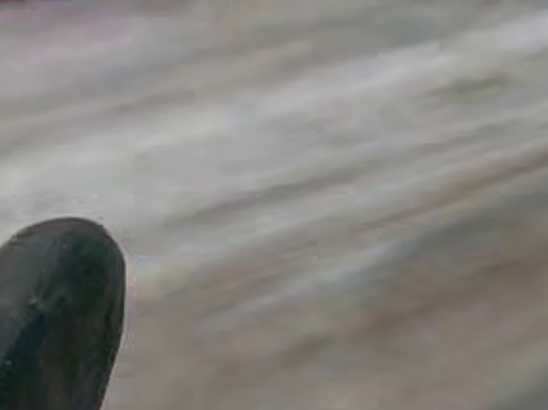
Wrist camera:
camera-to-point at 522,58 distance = 15.5 inches
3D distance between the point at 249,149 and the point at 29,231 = 9.1 inches
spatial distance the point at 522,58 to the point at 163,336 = 10.1 inches
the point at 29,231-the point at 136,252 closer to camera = the point at 29,231
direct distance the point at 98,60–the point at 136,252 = 7.3 inches
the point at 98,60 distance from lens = 16.5 inches
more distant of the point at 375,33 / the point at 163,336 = the point at 375,33
